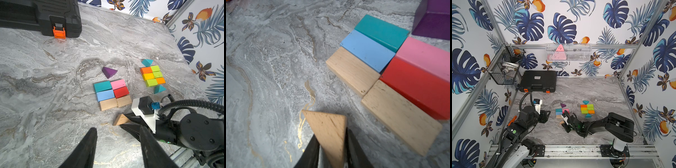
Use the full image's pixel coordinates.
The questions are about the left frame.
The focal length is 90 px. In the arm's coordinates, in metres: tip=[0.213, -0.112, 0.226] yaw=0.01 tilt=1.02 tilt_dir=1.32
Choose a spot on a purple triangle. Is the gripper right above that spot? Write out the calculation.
Purple triangle: at (108, 71)
Where the gripper would land: (89, 133)
Offset right in the picture ≈ 0.043 m
Offset up in the picture ≈ 0.200 m
Picture right, in the arm's axes = (cos(yaw), sin(yaw)) = (cos(0.01), sin(0.01)) = (1.000, 0.010)
Picture up, in the arm's axes = (-sin(yaw), cos(yaw)) = (-0.010, 1.000)
Move = offset right * picture right + offset up * picture up = 0.043 * (1.000, 0.010) + 0.200 * (-0.010, 1.000) = (0.041, 0.200) m
Target = tip + move = (0.213, -0.112) + (0.041, 0.200) = (0.254, 0.088) m
Length of the move = sqrt(0.041^2 + 0.200^2) = 0.204 m
Lined up (within 0.02 m)? 0.204 >= 0.02, so no
